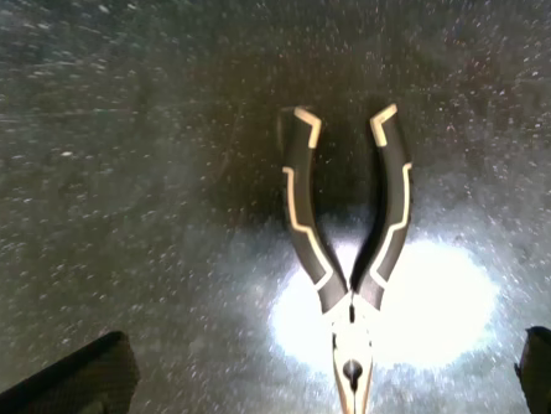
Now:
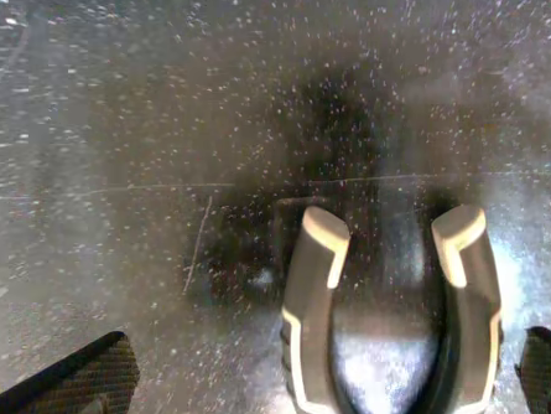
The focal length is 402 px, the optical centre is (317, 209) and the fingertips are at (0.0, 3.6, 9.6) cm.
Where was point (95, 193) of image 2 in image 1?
[171, 106]
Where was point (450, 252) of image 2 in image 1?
[376, 125]
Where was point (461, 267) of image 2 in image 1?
[383, 133]
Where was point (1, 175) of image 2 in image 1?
[116, 95]
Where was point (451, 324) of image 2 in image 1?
[383, 177]
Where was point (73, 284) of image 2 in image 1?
[153, 165]
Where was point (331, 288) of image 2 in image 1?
[311, 148]
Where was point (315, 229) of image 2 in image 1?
[301, 114]
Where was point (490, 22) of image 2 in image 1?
[396, 6]
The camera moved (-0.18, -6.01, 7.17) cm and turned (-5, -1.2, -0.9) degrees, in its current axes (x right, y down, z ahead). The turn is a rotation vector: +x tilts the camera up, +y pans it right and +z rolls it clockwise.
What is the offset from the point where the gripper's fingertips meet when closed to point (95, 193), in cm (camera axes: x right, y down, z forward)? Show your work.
Same point in image 1: (171, 106)
Lens distortion: small
With the camera's turn undone = (171, 106) rotated by (5, 1.2, 0.9) degrees = (179, 66)
Parallax in y = 66 − 193 = -127 px
Pixels from centre = 66 − 209 = -143 px
Depth = (focal length × move down − pixels from centre × move ahead) / parallax = (402 × (-6.01) − (-143) × 7.17) / (-127) = (-2416.02 − (-1025.31)) / (-127) = -1390.71 / (-127) = 11.0 cm
Right of the camera = (x − centre x) × depth / focal length = (95 − 317) × 11.0 / 402 = -6.1 cm
Down from the camera = (y − centre y) × depth / focal length = (193 − 209) × 11.0 / 402 = -0.4 cm
From the fingertips = (right, down, depth) − fingertips = (-6.1, -0.4, 11.0) − (0.0, 3.6, 9.6) = (-6.1, -4.0, 1.4) cm
Between the fingers? no
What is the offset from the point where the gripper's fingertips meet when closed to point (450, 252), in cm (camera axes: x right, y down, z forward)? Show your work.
Same point in image 1: (376, 125)
Lens distortion: small
With the camera's turn undone = (376, 125) rotated by (5, 1.2, 0.9) degrees = (388, 88)
Parallax in y = 88 − 252 = -164 px
Pixels from centre = 88 − 209 = -121 px
Depth = (focal length × move down − pixels from centre × move ahead) / parallax = (402 × (-6.01) − (-121) × 7.17) / (-164) = (-2416.02 − (-867.57)) / (-164) = -1548.45 / (-164) = 9.4 cm
Right of the camera = (x − centre x) × depth / focal length = (450 − 317) × 9.4 / 402 = 3.1 cm
Down from the camera = (y − centre y) × depth / focal length = (252 − 209) × 9.4 / 402 = 1.0 cm
From the fingertips = (right, down, depth) − fingertips = (3.1, 1.0, 9.4) − (0.0, 3.6, 9.6) = (3.1, -2.6, -0.2) cm
Between the fingers? no
